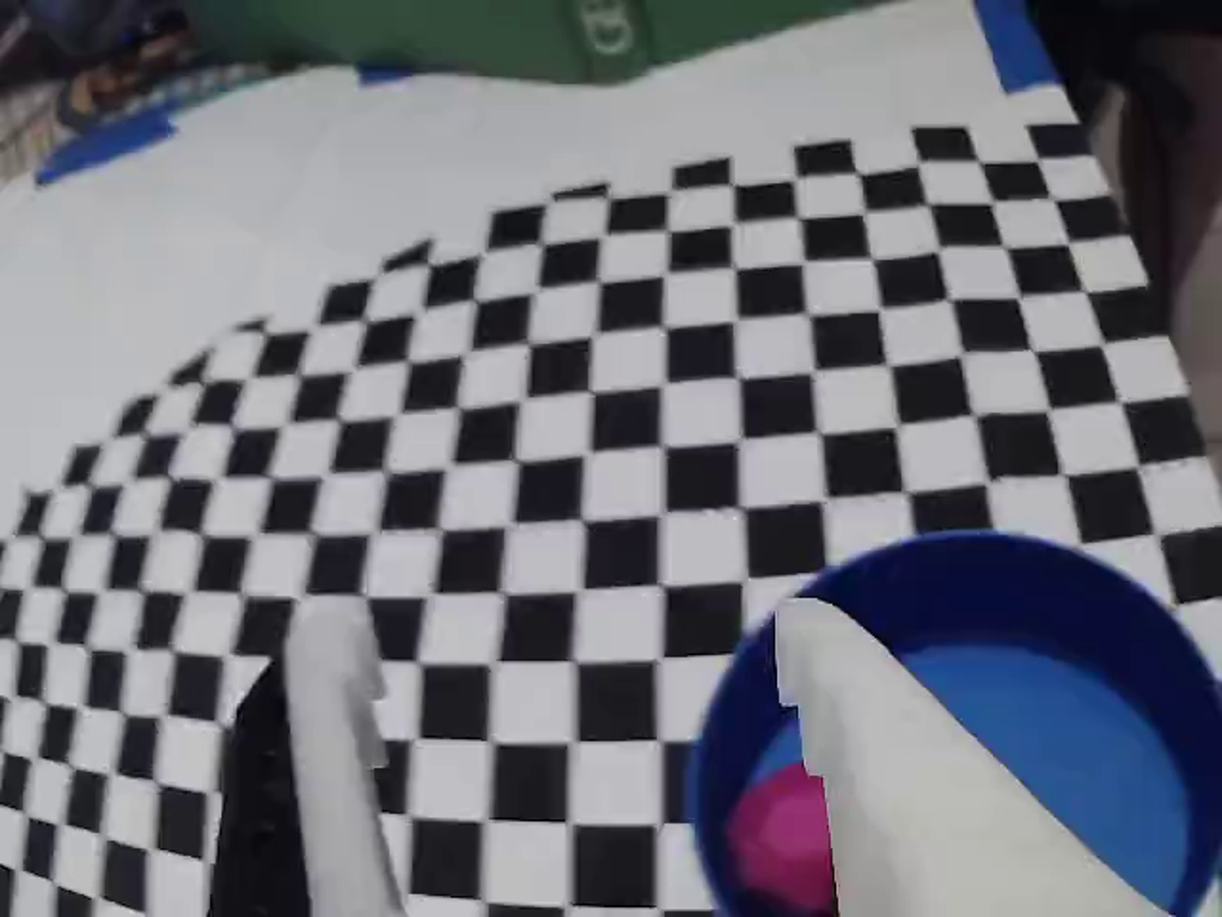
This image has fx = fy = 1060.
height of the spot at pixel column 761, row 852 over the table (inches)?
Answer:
approximately 1 inch
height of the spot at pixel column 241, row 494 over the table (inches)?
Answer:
approximately 0 inches
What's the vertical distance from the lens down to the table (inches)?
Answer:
approximately 9 inches
